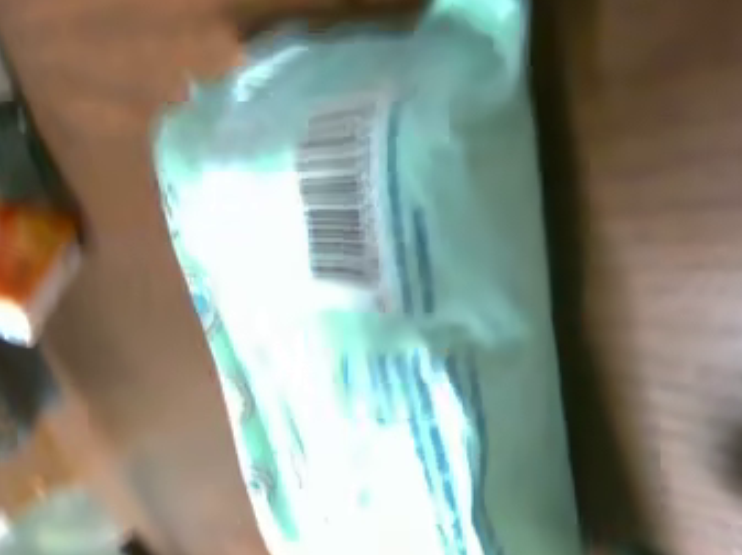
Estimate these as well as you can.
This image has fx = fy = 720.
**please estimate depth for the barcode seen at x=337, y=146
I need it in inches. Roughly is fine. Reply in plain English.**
Measured from the camera, the barcode seen at x=337, y=146 is 4 inches away.

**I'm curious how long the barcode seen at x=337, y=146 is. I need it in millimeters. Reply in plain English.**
Judging from the image, the barcode seen at x=337, y=146 is about 23 millimeters long.

